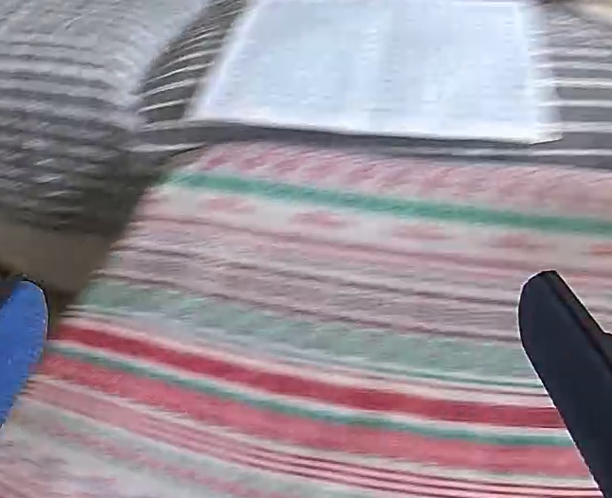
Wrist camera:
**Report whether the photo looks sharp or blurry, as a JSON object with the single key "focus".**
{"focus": "blurry"}

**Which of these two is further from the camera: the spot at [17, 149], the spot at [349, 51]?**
Out of the spot at [17, 149] and the spot at [349, 51], the one further from the camera is the spot at [17, 149].

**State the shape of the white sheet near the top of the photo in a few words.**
Roughly rectangular

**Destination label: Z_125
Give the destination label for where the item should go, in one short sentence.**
The destination label is Z_125.

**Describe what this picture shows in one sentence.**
A blurry close view shows a striped red, pink, green and white cloth with a white sheet lying beyond it on grey striped fabric, and gripper fingers at the left and right edges.

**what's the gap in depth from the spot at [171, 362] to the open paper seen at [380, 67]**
Behind the spot at [171, 362], at a greater camera distance, sits the open paper seen at [380, 67], by 14.6cm.

